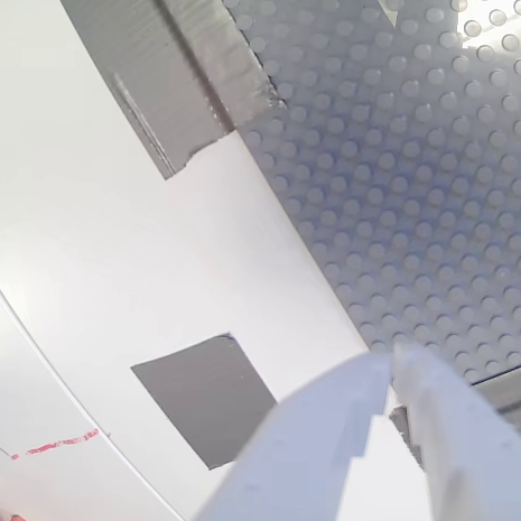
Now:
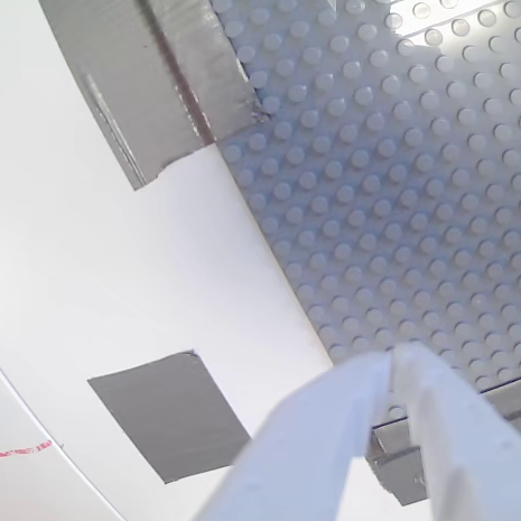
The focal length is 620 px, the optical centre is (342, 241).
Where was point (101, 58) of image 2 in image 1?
[126, 58]
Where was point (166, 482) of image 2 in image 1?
[210, 468]
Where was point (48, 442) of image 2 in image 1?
[95, 430]
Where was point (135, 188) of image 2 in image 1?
[165, 178]
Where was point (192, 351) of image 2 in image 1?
[228, 334]
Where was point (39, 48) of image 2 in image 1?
[68, 53]
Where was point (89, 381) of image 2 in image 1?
[132, 368]
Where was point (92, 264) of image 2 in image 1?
[129, 253]
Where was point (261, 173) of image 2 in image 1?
[281, 155]
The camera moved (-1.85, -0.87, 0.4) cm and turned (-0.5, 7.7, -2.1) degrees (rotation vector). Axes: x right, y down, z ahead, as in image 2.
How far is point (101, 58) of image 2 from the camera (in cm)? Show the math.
Match in image 1: (126, 58)
Lens distortion: too large to triangulate
Depth by eye: about 16.4 cm
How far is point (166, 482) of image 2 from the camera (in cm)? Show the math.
Match in image 1: (210, 468)
Lens distortion: too large to triangulate
Depth by eye: about 23.4 cm
